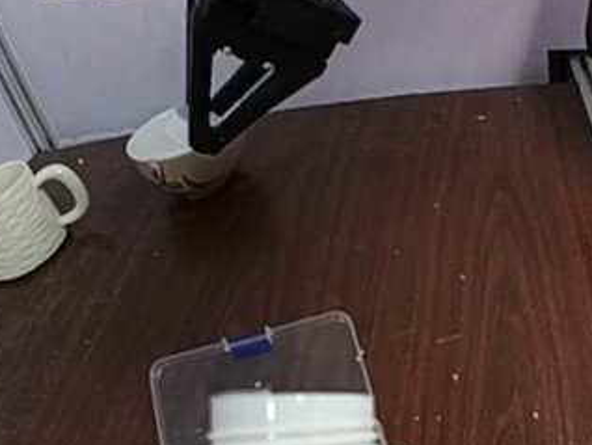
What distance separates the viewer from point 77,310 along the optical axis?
0.510 meters

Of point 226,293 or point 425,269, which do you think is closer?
point 425,269

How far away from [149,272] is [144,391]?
137 millimetres

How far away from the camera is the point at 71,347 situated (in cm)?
47.4

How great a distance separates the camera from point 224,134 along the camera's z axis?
1.029 feet

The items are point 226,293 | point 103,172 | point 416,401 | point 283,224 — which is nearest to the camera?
point 416,401

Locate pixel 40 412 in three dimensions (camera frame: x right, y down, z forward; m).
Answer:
(-0.190, 0.137, 0.421)

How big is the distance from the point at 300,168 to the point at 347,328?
0.222 metres

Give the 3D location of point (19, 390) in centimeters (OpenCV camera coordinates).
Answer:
(-21.8, 12.8, 44.8)

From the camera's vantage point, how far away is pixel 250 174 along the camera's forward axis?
0.613 m

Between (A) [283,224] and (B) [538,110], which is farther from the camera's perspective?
(B) [538,110]

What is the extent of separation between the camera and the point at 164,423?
1.266 ft

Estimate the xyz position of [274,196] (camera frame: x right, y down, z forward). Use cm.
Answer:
(-1.9, -2.4, 56.8)

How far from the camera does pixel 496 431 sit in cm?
31.9

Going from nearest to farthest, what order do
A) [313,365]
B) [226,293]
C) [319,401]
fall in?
[319,401], [313,365], [226,293]

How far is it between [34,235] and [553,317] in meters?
0.464

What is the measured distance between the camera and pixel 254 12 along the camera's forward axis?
0.857 feet

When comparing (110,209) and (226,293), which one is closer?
(226,293)

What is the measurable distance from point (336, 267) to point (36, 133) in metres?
0.613

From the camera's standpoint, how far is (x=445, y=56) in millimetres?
695

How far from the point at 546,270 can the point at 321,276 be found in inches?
6.44

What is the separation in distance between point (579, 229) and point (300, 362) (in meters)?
0.226

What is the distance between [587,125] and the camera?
538 mm
